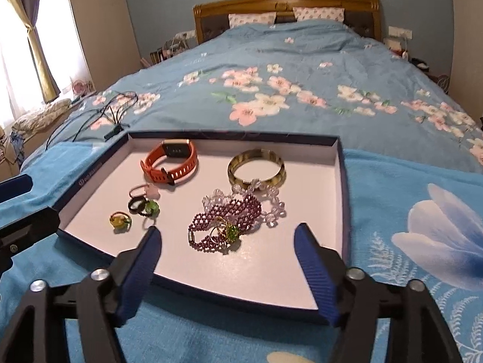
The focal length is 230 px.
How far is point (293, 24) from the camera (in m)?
1.531
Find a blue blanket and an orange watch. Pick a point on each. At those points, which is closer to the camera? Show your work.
Blue blanket: pixel (186, 347), depth: about 12.0 cm
Orange watch: pixel (178, 149), depth: about 28.6 cm
Depths: 12.0 < 28.6
Answer: blue blanket
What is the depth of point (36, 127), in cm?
151.8
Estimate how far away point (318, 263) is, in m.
0.080
